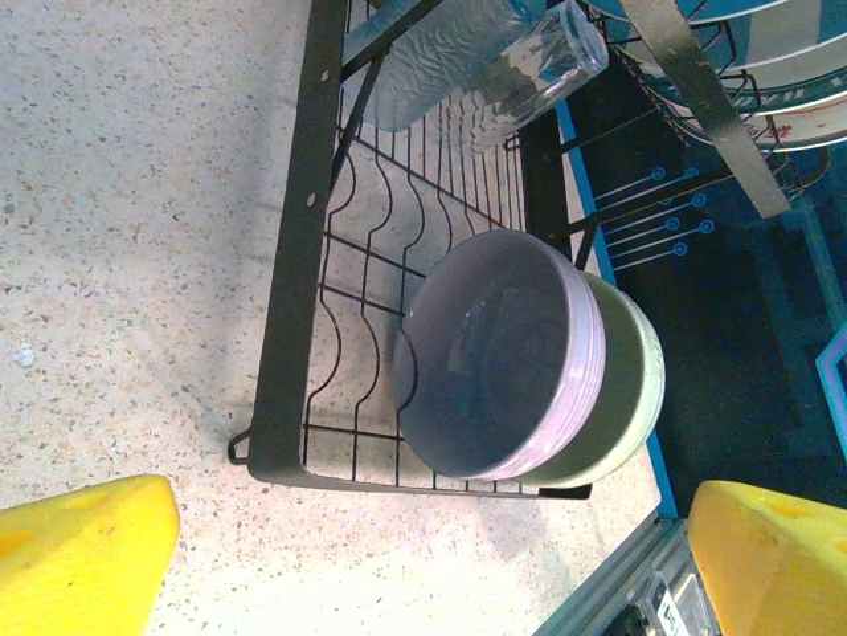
Operator: By how much should the gripper move forward to bring its tips level with the rack at [283, 265]? Reply in plain English.
Robot: Around 20.7 cm to go.
Operator: By how much should the gripper move forward to bring its tips level with the lavender bowl at [496, 350]? Reply in plain English.
Robot: Around 23.9 cm to go.
Operator: Tell me which way, left or right, the TCP should go for the lavender bowl at [496, 350]. Reply in plain English.
Robot: I'm going with right.
Operator: How far is the rack at [283, 265] displaced sideways from the gripper fingers? Reply in plain English.
Robot: Close to 8.5 cm to the left.
